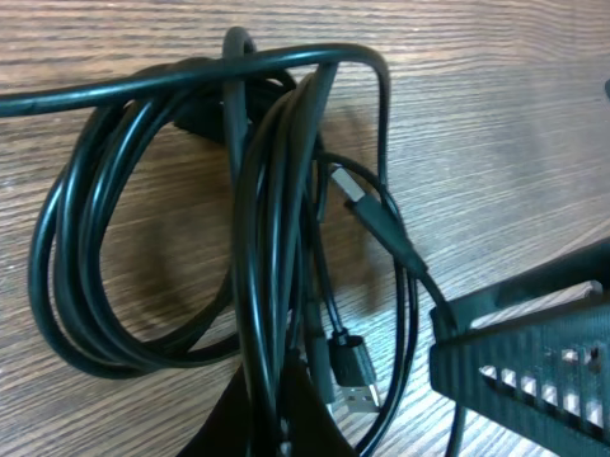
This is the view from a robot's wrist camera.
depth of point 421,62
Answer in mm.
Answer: approx. 193 mm
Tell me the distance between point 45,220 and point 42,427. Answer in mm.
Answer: approx. 58 mm
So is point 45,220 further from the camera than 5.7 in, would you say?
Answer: no
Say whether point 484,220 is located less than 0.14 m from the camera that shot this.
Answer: no
